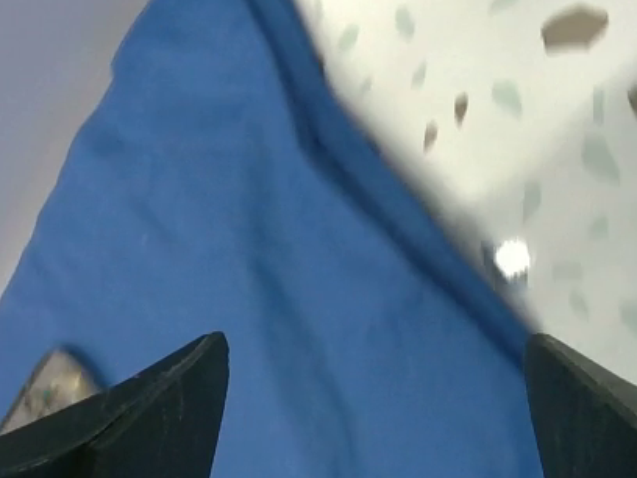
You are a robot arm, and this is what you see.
**If I'm looking through this camera, how far away is the surface at column 67, row 400?
(A) 213 millimeters
(B) 1884 millimeters
(C) 441 millimeters
(D) 911 millimeters**
(C) 441 millimeters

**How far away from the viewer does the surface at column 236, row 138 sit?
(A) 295 millimeters
(B) 153 millimeters**
(A) 295 millimeters

**Is the camera more than 220 millimeters away from the tray at column 49, row 383?
(A) Yes
(B) No**
(A) Yes

**Roughly how far is the tray at column 49, row 383 from the surface at column 411, row 419 in the actual scene?
(A) 304 millimeters
(B) 145 millimeters**
(A) 304 millimeters

**Please identify which of the surface at column 600, row 246 and the surface at column 149, row 153 is nearest the camera.
(A) the surface at column 600, row 246
(B) the surface at column 149, row 153**
(A) the surface at column 600, row 246

